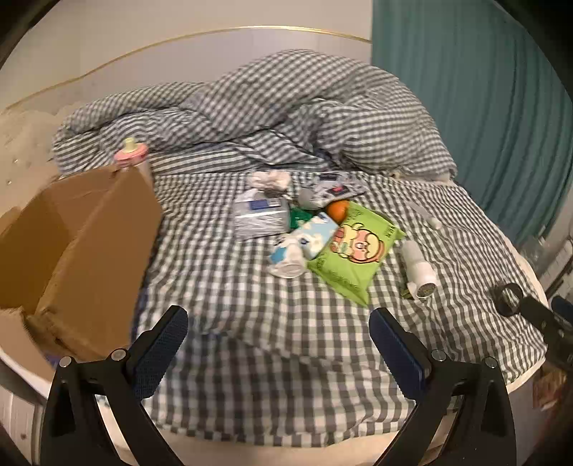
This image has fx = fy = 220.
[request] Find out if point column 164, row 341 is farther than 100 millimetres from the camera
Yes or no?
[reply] No
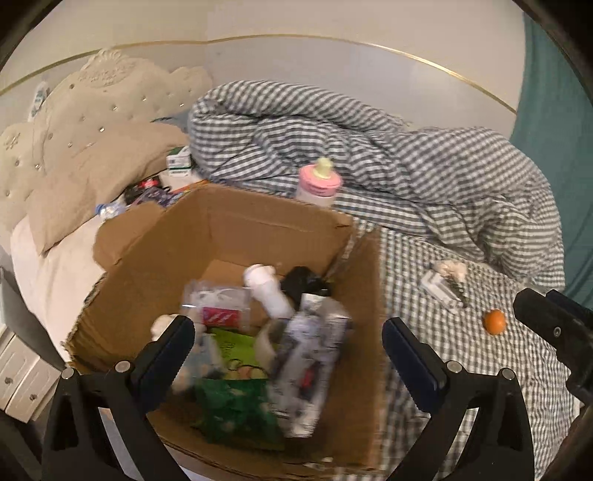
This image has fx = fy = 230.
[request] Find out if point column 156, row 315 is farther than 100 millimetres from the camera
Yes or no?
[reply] Yes
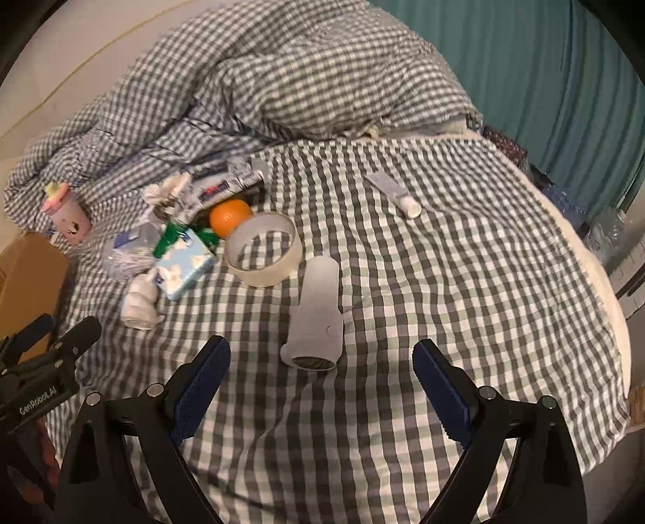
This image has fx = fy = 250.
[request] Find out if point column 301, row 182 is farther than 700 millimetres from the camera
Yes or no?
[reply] No
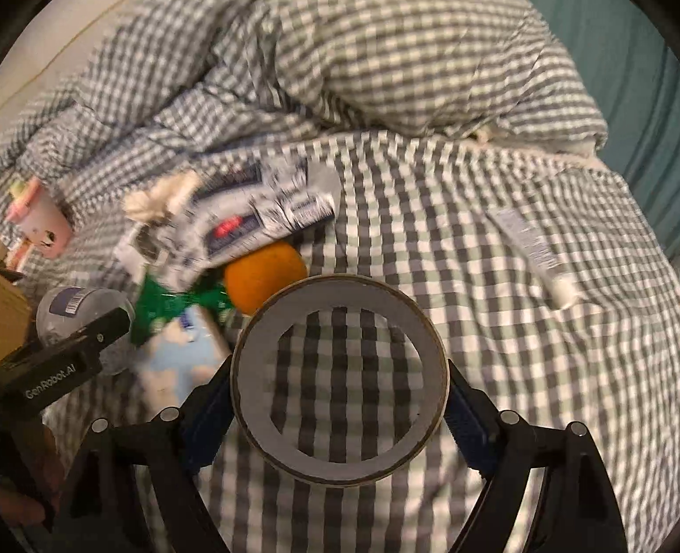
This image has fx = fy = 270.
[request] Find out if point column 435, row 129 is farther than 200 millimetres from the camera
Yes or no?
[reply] Yes
